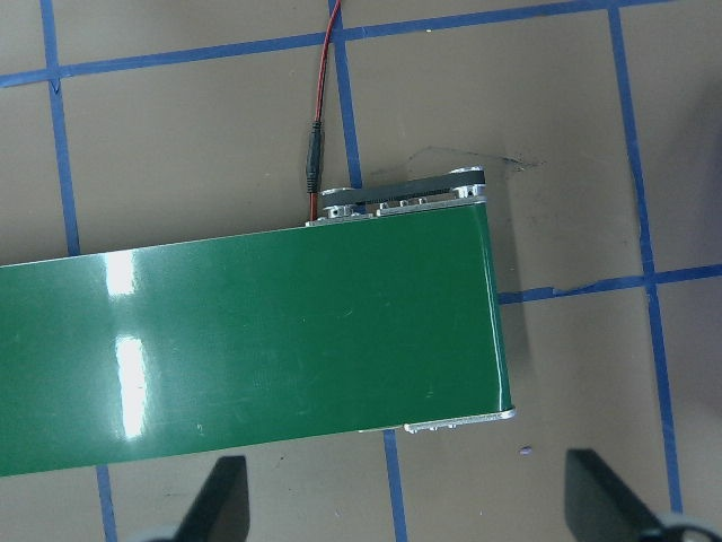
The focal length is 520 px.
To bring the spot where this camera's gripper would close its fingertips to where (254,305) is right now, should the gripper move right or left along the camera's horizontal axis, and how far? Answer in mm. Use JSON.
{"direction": "left", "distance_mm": 93}

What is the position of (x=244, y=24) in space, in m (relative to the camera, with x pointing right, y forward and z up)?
(-0.105, 0.442, 0.206)

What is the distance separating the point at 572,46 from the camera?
445mm

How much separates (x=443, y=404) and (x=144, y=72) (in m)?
0.365

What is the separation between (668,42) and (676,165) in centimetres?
10.6

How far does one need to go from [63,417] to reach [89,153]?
0.708 feet

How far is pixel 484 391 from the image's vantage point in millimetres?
376

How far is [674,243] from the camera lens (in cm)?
44.6

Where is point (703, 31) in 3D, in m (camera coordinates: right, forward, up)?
(0.290, 0.447, 0.204)

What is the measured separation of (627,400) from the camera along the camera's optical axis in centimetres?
44.6

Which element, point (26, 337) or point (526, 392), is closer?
point (26, 337)

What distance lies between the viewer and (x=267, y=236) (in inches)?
14.83

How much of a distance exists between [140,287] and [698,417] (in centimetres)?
46.9

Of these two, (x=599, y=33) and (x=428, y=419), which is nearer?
(x=428, y=419)

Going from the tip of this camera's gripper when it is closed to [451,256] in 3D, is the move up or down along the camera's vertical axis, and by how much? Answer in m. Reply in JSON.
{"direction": "up", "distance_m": 0.068}

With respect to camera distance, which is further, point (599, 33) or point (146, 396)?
point (599, 33)

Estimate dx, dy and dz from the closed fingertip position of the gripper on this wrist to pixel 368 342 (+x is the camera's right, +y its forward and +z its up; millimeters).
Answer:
(-10, 218, 6)

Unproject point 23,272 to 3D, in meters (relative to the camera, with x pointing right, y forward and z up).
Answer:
(-0.249, 0.374, -0.004)

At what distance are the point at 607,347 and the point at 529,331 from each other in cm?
6.8

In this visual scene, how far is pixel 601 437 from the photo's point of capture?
1.462 feet

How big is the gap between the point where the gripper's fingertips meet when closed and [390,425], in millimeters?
222

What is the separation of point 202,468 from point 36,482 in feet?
0.462

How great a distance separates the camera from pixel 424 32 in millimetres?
444

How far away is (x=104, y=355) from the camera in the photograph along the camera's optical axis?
14.83 inches

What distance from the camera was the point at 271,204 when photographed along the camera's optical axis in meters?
0.442
